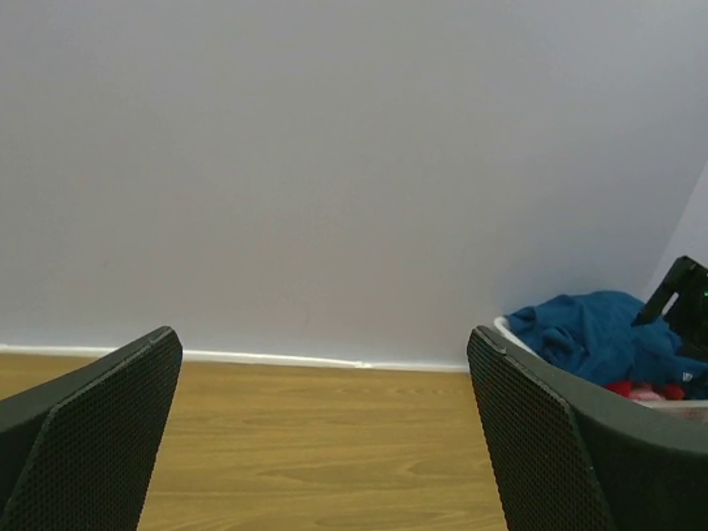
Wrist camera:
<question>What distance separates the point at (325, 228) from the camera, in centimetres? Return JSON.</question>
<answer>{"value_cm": 77.1}</answer>
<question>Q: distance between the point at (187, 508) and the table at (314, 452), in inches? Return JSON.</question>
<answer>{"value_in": 6.8}</answer>
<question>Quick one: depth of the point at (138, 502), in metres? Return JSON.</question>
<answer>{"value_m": 0.118}</answer>
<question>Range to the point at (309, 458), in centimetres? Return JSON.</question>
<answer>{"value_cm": 61.4}</answer>
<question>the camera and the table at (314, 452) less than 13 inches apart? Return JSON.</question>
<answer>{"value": false}</answer>
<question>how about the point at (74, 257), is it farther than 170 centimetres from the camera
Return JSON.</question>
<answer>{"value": false}</answer>
